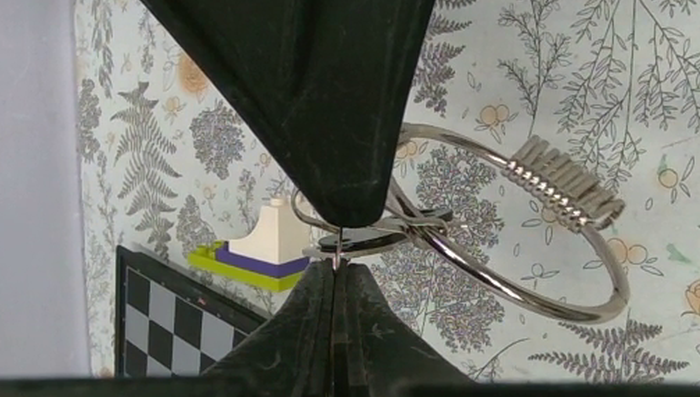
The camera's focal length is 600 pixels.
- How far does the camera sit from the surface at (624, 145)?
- 11.1 inches
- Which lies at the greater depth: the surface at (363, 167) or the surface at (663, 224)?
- The surface at (663, 224)
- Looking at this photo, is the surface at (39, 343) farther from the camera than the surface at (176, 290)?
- Yes
